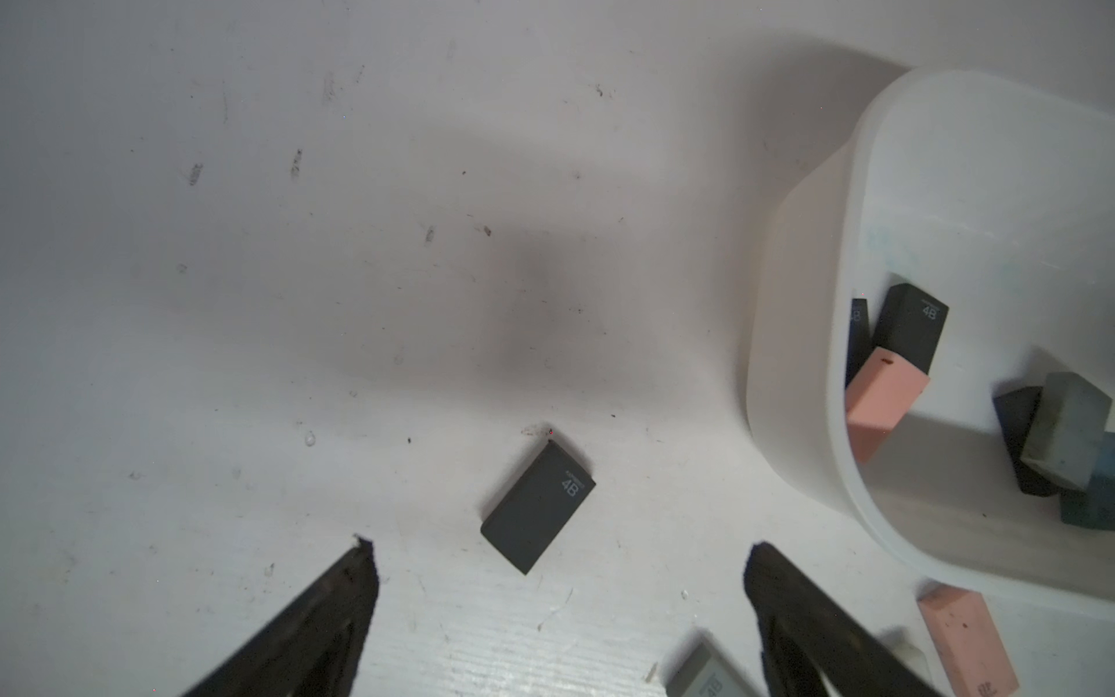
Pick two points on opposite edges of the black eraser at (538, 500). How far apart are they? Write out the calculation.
Real span ≈ 2.7 cm
Endpoints: (514, 482), (566, 522)
Apparent span = sqrt((566 - 514)^2 + (522 - 482)^2) = 66 px
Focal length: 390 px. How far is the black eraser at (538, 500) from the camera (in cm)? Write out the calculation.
Distance = focal length * real span / apparent span = 390 * 2.7 / 66 = 16.0 cm
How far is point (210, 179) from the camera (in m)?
0.165
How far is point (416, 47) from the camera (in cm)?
18.2
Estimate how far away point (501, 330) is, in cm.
17.3
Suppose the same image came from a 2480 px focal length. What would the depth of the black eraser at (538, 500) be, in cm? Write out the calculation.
Distance = focal length * real span / apparent span = 2480 * 2.7 / 66 = 101.5 cm
